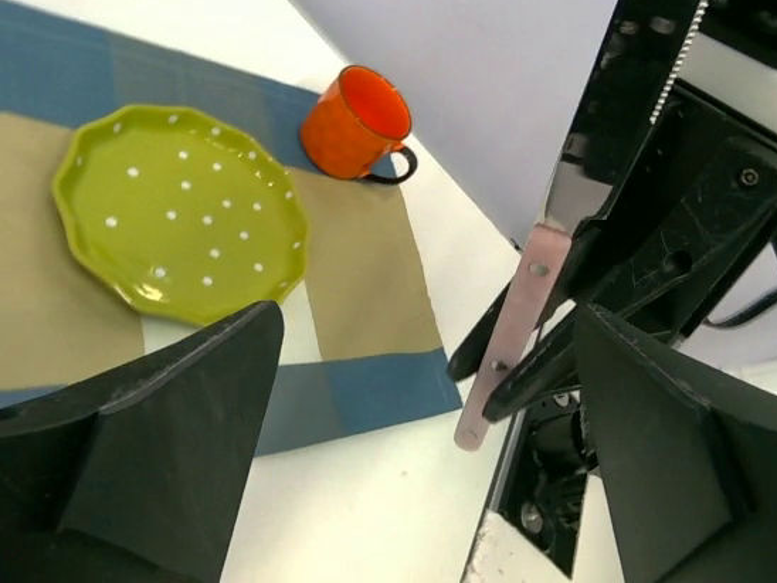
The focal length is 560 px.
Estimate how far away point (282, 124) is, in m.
0.562
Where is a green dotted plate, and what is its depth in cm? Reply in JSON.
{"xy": [177, 207], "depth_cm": 43.5}
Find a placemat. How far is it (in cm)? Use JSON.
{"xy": [373, 376], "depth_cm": 49.9}
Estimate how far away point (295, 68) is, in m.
0.616
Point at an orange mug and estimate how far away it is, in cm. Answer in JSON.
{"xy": [360, 122], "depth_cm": 51.9}
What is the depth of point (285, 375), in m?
0.438
